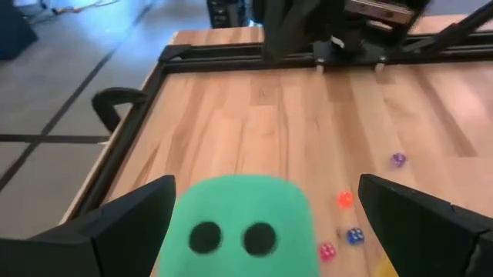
Suppose a sheet of paper hides the photo's right half. Would most of the pink die @ 326,248 be hidden? -> yes
Swinging the camera to the right, is the tiny purple die @ 399,158 lost from view later or earlier than the middle of the current shot? -> later
To push the pink die @ 326,248 off the nearer of the photo's left and right edges, which side of it do I poke, left or right? -> left
Someone who gets it wrong says the tiny purple die @ 399,158 is on which side of the gripper in the camera view, right or left? -> left
